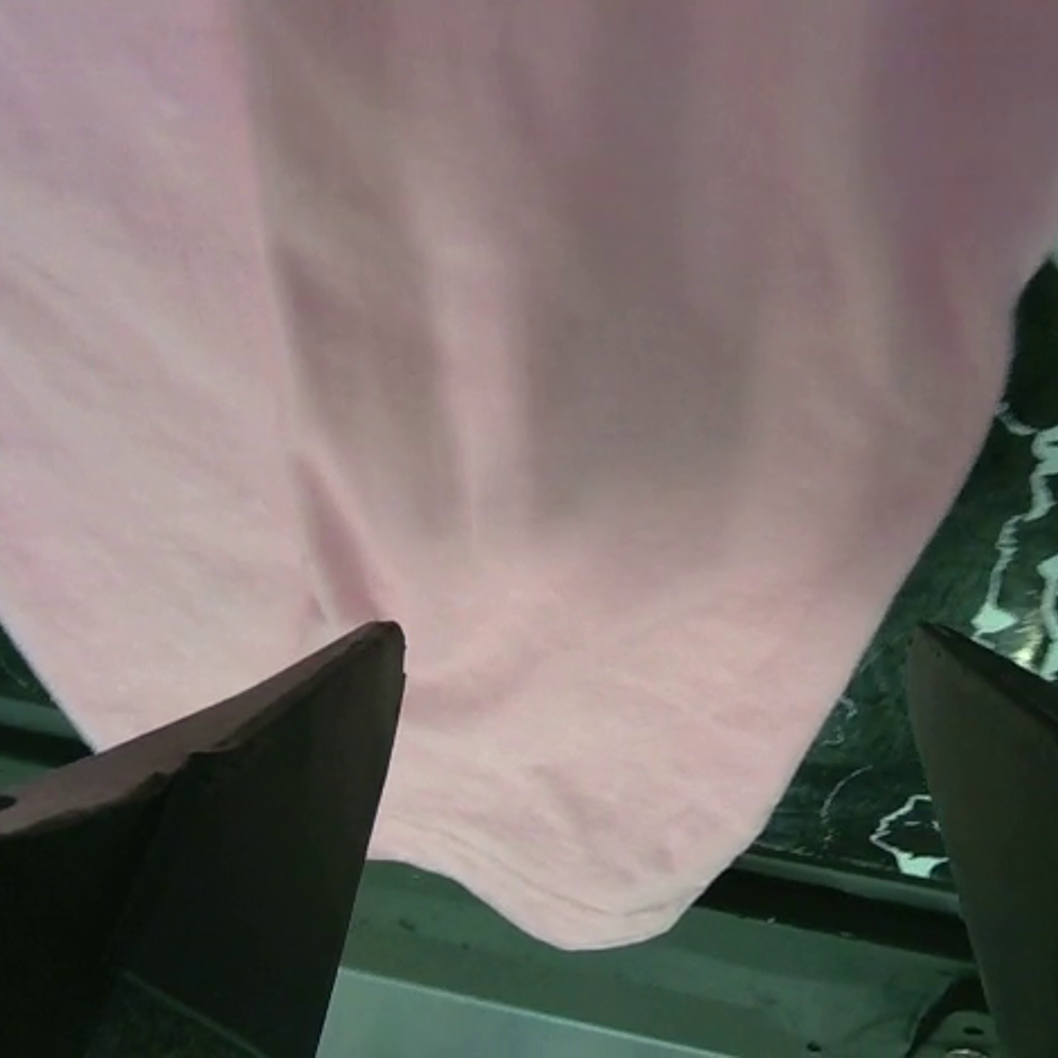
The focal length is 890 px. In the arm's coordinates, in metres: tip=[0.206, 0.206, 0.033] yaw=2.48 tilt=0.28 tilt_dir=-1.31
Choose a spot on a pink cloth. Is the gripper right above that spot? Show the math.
Pink cloth: pixel (545, 325)
Going straight down, the gripper lands at: (672, 574)
Offset right in the image ≈ -0.020 m
Offset up in the image ≈ 0.047 m
Image right, in the arm's axes = (cos(yaw), sin(yaw)) = (cos(2.48), sin(2.48)) = (-0.789, 0.614)
Image up, in the arm's axes = (-sin(yaw), cos(yaw)) = (-0.614, -0.789)
Move = offset right × image right + offset up × image up = -0.020 × (-0.789, 0.614) + 0.047 × (-0.614, -0.789) = (-0.013, -0.049) m
Target = tip + move = (0.206, 0.206) + (-0.013, -0.049) = (0.193, 0.157) m
Length of the move = √((-0.013)² + (-0.049)²) = 0.051 m
Lined up (within 0.02 m)? 0.051 ≥ 0.02, so no
